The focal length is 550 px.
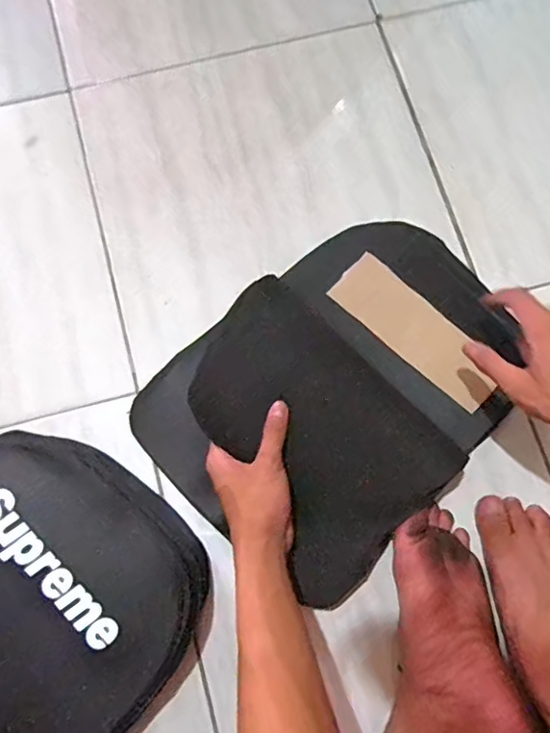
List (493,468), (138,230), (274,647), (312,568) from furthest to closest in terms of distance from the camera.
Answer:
(138,230)
(493,468)
(312,568)
(274,647)

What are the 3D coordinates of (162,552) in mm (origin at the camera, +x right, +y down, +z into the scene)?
(-108, 180, 521)

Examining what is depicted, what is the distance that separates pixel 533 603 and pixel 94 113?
27.71 inches

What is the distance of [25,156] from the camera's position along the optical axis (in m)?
0.66

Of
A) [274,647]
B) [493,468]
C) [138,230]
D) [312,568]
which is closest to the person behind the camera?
[274,647]

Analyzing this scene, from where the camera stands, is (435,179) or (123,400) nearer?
(123,400)

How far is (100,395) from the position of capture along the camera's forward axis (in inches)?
23.00

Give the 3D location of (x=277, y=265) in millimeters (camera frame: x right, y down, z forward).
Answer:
(3, -112, 626)

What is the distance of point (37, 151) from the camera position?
66.1 centimetres

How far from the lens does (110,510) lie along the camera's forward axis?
51.3 cm

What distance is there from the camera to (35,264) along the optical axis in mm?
640

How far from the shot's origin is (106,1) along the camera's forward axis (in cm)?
73.8

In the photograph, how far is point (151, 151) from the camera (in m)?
0.66

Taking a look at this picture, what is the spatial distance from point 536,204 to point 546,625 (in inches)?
18.54

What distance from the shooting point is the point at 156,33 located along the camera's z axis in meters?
0.72

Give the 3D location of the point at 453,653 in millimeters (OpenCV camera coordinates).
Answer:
(157, 252, 464)

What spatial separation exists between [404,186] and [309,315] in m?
0.21

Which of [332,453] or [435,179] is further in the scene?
[435,179]

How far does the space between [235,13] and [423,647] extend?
75.0 cm

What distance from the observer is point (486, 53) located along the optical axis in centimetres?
70.3

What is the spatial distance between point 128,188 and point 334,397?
0.34 metres

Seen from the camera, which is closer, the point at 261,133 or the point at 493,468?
the point at 493,468

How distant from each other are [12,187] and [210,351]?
1.092 feet
